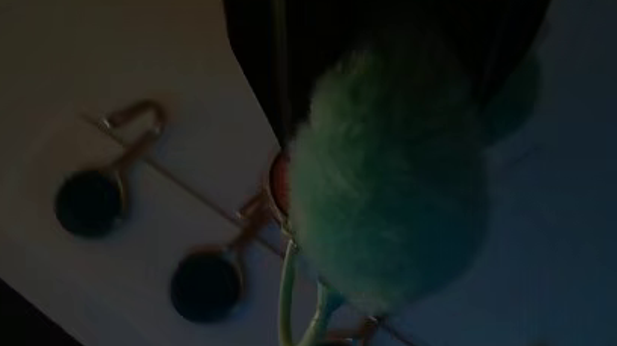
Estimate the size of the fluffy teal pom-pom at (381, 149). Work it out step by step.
Physical span ≈ 3.1 cm
Opposite edges: (369, 42), (401, 306)
Span in pixels = √((401 − 369)² + (306 − 42)²) = 266 px
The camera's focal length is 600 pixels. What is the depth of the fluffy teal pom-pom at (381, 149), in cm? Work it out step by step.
Distance from the camera = focal length × physical span / span in pixels = 600 × 3.1 / 266 = 7.0 cm
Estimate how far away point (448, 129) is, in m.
0.07
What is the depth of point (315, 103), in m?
0.07
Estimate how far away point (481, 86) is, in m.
0.07
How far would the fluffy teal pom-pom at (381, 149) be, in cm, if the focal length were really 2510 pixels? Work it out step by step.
Distance from the camera = focal length × physical span / span in pixels = 2510 × 3.1 / 266 = 29.3 cm
